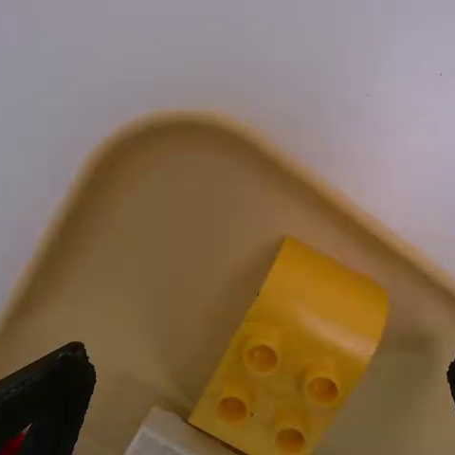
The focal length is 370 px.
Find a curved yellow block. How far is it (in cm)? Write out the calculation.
Position in the image: (302, 346)
Edge pixels: (239, 329), (352, 390)
Apparent size = sqrt((352 - 239)^2 + (390 - 329)^2) = 128 px
Actual size: about 3.1 cm
Depth = focal length * actual size / apparent size = 370 * 3.1 / 128 = 9.0 cm
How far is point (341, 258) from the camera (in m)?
0.104
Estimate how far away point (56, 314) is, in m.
0.119
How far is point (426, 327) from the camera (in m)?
0.106
